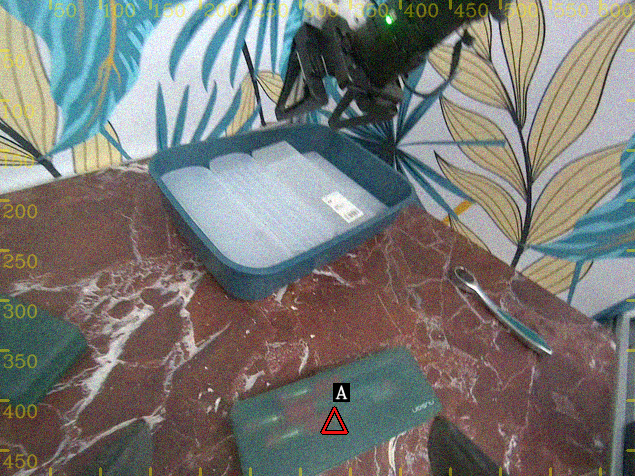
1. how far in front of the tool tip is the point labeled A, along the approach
0.117 metres
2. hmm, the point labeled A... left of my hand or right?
right
